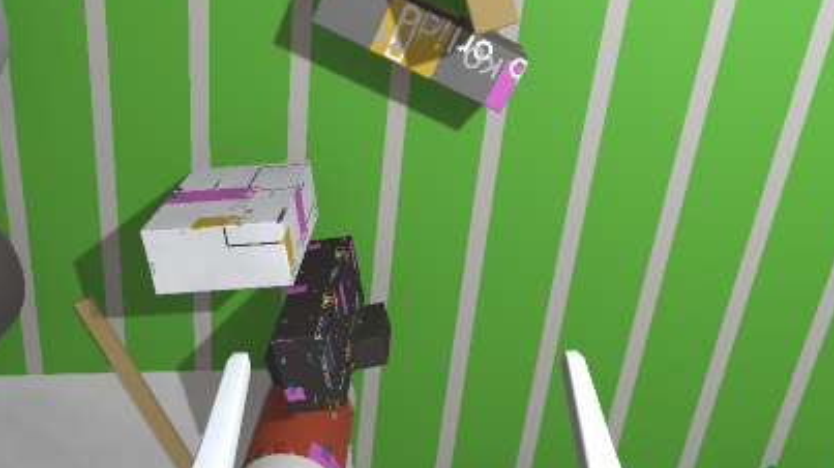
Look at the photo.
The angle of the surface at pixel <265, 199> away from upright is 0°.
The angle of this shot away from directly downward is 25°.
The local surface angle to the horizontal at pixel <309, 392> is 0°.
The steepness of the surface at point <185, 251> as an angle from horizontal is 0°.
